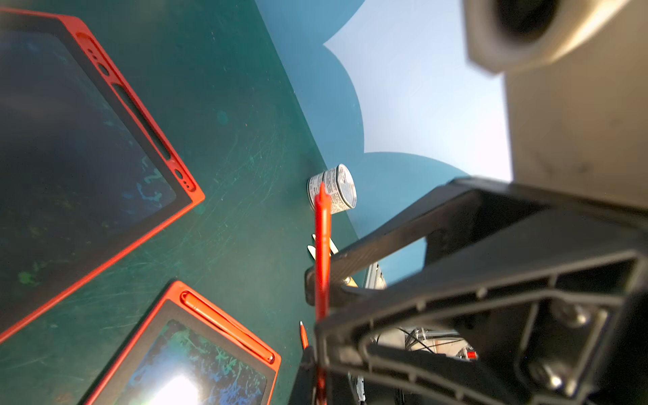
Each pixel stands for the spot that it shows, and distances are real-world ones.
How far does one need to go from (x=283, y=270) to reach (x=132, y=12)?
27.2 cm

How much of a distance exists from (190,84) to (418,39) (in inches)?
14.88

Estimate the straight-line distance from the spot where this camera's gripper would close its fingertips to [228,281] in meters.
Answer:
0.149

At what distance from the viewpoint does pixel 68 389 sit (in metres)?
0.119

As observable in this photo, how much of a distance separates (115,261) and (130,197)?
0.139 ft

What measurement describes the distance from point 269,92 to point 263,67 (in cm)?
4.1

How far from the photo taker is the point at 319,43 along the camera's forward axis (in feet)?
1.366

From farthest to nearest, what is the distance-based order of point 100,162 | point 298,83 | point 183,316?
point 298,83 → point 183,316 → point 100,162

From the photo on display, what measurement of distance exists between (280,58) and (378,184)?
1.014ft

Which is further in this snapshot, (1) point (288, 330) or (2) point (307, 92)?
(2) point (307, 92)

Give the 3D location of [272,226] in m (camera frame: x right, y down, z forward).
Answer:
(-0.061, 0.011, 0.288)

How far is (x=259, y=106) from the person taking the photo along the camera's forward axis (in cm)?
32.4

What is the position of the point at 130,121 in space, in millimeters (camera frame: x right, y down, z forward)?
(-146, -70, 174)

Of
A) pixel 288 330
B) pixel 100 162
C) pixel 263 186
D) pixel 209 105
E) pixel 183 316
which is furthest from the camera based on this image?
pixel 263 186

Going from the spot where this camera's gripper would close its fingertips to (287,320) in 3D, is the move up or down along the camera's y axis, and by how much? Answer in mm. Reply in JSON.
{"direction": "down", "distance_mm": 65}

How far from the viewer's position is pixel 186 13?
0.247m

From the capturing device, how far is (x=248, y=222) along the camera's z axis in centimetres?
25.4

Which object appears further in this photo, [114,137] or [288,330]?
[288,330]

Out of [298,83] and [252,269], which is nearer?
[252,269]

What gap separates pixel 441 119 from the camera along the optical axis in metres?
0.440

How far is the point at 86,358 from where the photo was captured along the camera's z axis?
127 mm

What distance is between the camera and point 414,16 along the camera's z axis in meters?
0.379

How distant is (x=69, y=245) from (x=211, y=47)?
0.802 ft

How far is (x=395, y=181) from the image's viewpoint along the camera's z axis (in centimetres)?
51.4

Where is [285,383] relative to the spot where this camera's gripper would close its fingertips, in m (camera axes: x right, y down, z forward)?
(-0.038, 0.118, 0.152)

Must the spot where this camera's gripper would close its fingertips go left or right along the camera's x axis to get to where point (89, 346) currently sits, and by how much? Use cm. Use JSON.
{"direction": "left", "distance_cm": 13.3}

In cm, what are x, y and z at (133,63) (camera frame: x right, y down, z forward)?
(-15.4, -11.9, 18.6)
